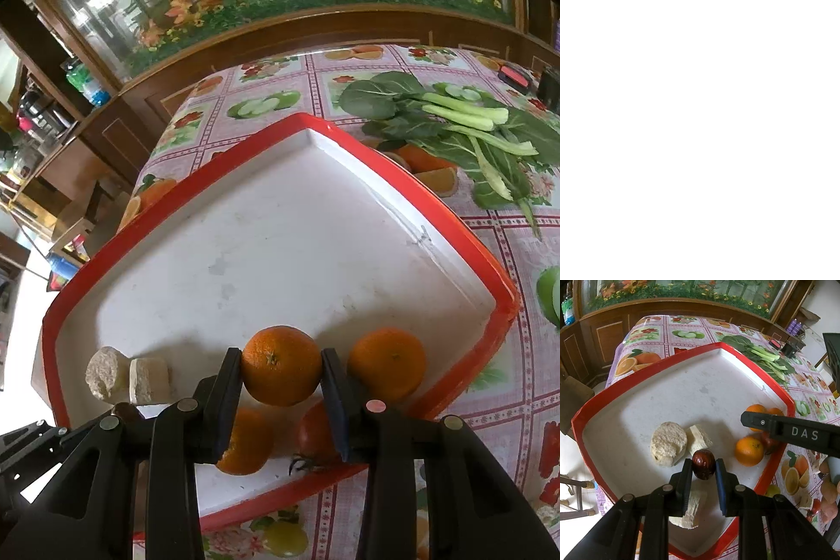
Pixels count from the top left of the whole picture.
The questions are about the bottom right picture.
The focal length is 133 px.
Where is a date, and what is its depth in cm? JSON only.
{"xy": [703, 464], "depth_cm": 11.2}
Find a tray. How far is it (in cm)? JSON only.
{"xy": [597, 407], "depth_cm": 11.8}
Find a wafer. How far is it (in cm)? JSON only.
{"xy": [700, 439], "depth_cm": 12.7}
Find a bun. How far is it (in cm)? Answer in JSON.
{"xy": [668, 444], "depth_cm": 11.2}
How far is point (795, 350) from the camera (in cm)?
36.5
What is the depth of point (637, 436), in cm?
13.5
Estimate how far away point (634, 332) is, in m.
0.239
